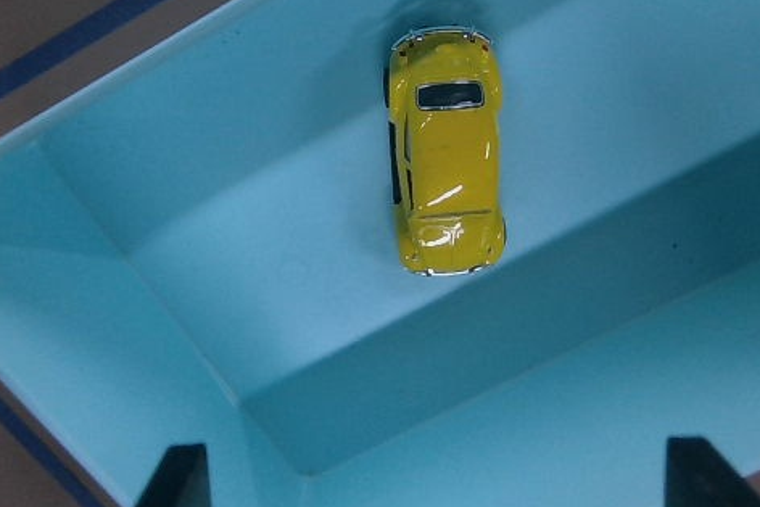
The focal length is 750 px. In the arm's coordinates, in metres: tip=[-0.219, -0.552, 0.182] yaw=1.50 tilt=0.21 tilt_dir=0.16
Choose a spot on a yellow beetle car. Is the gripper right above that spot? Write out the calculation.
Yellow beetle car: pixel (443, 86)
Where the gripper would land: (381, 187)
Gap right in the picture: about 0.023 m
Gap up in the picture: about 0.052 m
Picture right, in the arm's axes = (cos(yaw), sin(yaw)) = (cos(1.50), sin(1.50)) = (0.071, 0.997)
Picture up, in the arm's axes = (-sin(yaw), cos(yaw)) = (-0.997, 0.071)
Move = gap right * picture right + gap up * picture up = 0.023 * (0.071, 0.997) + 0.052 * (-0.997, 0.071) = (-0.050, 0.027) m
Goal = tip + move = (-0.219, -0.552) + (-0.050, 0.027) = (-0.269, -0.525) m
Length of the move = sqrt((-0.050)^2 + 0.027^2) = 0.057 m
Lined up (within 0.02 m)? 0.057 >= 0.02, so no
